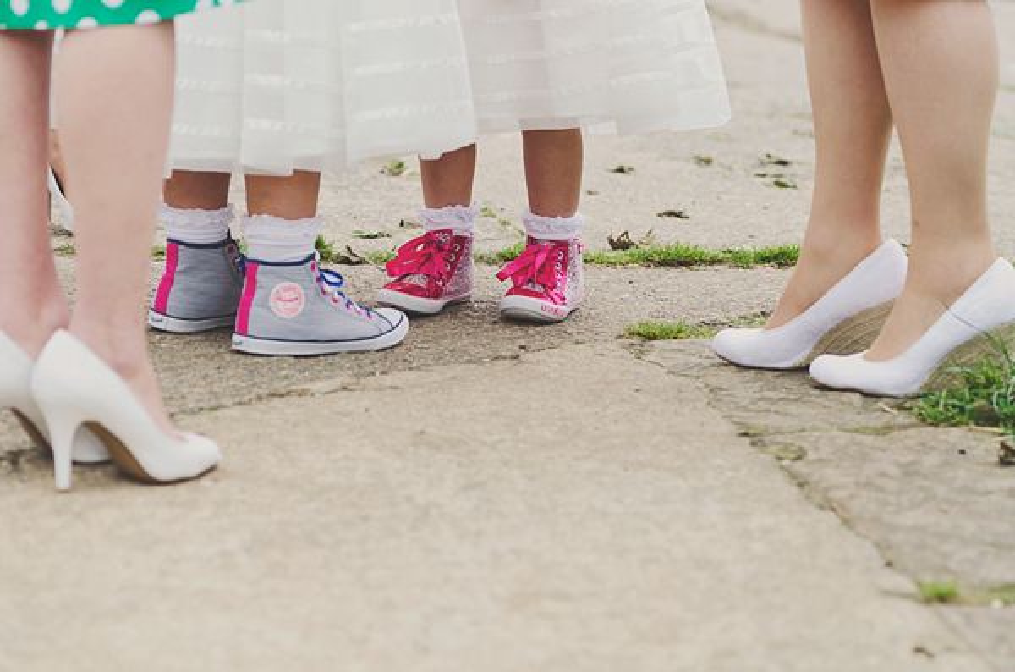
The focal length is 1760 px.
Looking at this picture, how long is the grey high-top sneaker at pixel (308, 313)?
Roughly 0.6 ft.
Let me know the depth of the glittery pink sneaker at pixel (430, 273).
Roughly 7.3 ft.
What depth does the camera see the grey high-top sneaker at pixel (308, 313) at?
Roughly 6.6 ft.
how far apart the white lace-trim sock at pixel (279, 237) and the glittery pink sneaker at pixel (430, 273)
Roughly 1.0 ft.
